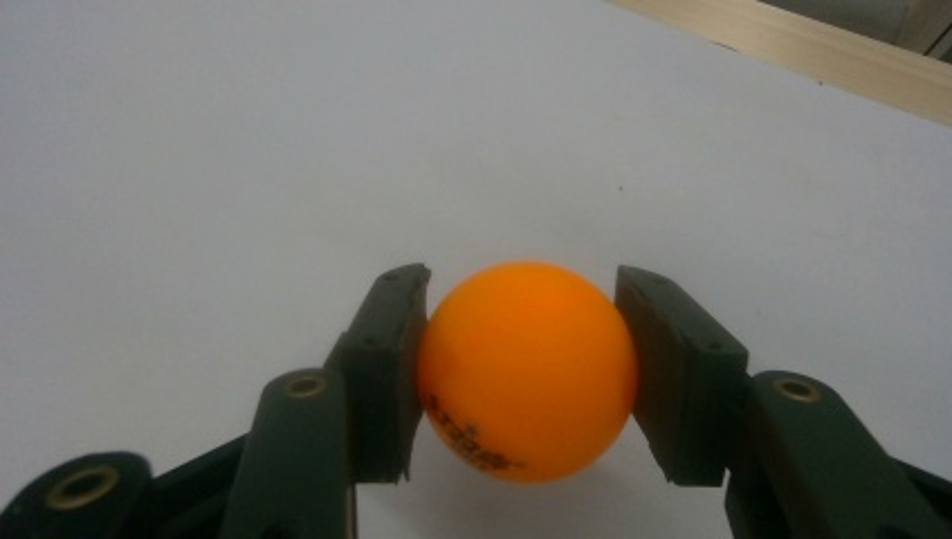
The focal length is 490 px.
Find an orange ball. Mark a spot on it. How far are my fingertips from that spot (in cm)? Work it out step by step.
Where the fingertips would meet: at (513, 297), depth ~ 11.2 cm
Orange ball: at (526, 364), depth ~ 7.2 cm
Forward = object depth - fingertip depth = 7.2 - 11.2 = -4.0 cm
Right of the fingertips ~ -0.1 cm
Down from the fingertips ~ 0.8 cm
Straight-line distance = sqrt(forward**2 + right**2 + down**2) = sqrt((-4.0)**2 + (-0.1)**2 + 0.8**2) = 4.1 cm
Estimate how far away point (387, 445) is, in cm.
7.1
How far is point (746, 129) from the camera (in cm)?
20.4
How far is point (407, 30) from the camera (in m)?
0.238
